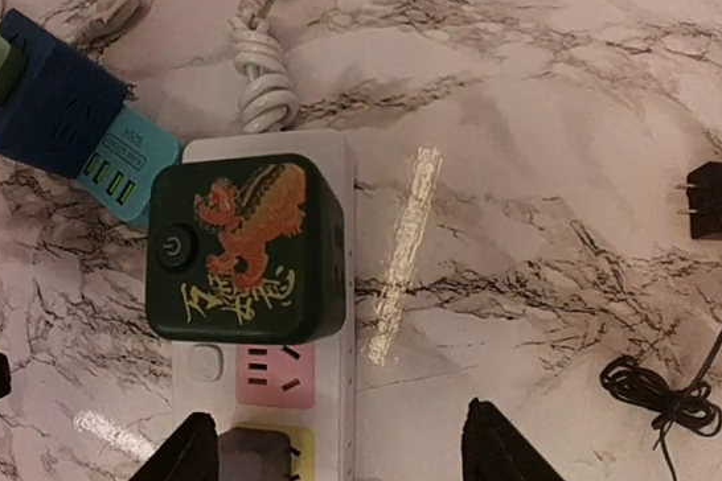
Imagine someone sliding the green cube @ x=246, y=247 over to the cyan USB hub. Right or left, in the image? left
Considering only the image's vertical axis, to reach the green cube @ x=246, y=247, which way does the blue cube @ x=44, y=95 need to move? down
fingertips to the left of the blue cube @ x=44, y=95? no
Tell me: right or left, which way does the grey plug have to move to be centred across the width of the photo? right
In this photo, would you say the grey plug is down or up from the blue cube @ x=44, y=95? down
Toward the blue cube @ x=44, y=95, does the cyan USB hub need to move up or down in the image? up
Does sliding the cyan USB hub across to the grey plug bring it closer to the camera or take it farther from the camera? closer
